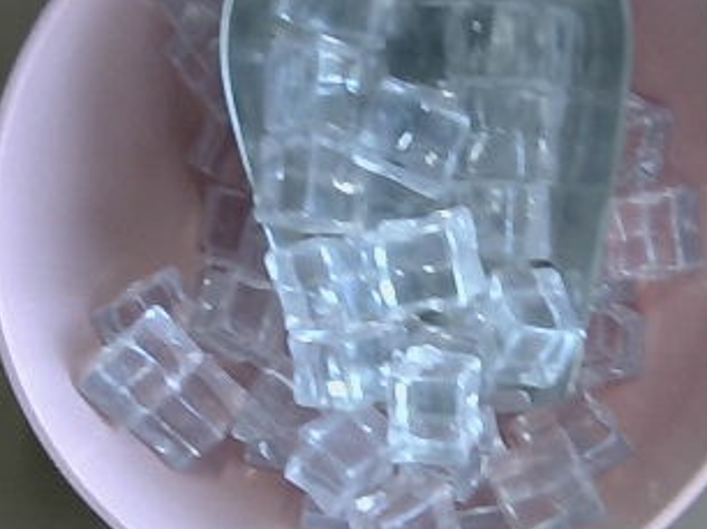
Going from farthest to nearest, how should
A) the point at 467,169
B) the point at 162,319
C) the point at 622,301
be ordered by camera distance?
the point at 622,301 > the point at 162,319 > the point at 467,169

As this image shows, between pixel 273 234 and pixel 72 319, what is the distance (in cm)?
6.4

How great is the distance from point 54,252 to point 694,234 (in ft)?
0.581

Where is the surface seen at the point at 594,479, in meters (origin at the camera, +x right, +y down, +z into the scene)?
(0.064, 0.057, 0.281)

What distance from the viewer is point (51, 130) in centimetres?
28.1

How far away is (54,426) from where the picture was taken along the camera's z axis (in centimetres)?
26.6

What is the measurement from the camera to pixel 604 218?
10.79 inches

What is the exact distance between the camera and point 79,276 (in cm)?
30.1

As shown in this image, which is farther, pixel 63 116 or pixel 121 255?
pixel 121 255

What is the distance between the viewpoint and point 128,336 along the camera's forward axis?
289 mm

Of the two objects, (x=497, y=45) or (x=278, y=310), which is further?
(x=278, y=310)

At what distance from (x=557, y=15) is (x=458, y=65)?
0.090 ft

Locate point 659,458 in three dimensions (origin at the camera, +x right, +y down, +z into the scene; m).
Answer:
(0.081, 0.051, 0.279)

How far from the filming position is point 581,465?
0.279 metres

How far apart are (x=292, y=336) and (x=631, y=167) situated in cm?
11.1

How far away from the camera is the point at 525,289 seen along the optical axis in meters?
0.268

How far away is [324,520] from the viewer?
303 mm

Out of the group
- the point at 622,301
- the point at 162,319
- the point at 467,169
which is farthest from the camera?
the point at 622,301

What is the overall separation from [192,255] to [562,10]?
138mm

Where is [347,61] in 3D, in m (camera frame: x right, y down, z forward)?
(-0.001, -0.051, 0.271)

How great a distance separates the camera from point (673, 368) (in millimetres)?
299

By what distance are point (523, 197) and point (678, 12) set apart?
6.2 cm

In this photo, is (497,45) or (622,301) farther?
(622,301)
